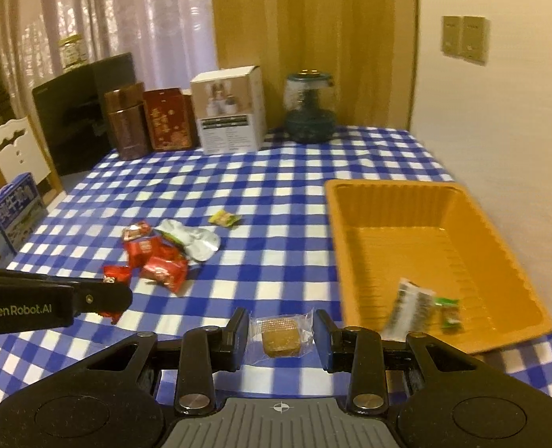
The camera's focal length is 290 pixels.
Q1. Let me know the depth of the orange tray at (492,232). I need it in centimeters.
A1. roughly 29 cm

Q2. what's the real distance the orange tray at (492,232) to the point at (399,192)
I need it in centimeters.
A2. roughly 14 cm

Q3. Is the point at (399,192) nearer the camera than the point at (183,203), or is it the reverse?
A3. the point at (399,192)

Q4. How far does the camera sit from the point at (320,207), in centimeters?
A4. roughly 47 cm

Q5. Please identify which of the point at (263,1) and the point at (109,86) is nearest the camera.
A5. the point at (263,1)

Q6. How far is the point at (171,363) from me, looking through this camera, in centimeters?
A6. roughly 8 cm

